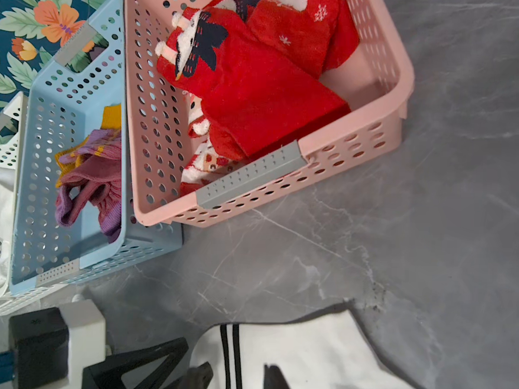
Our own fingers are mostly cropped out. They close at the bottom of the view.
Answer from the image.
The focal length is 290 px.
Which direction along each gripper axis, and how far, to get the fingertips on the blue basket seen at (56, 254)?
Move the gripper 229mm left, 130mm down and 264mm forward.
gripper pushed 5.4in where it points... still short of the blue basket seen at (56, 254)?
Yes
